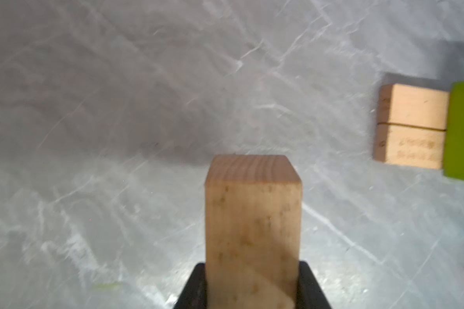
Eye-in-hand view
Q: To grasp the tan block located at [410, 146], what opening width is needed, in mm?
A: 24
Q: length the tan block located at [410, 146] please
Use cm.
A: 4.5
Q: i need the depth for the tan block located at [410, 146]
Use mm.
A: 178
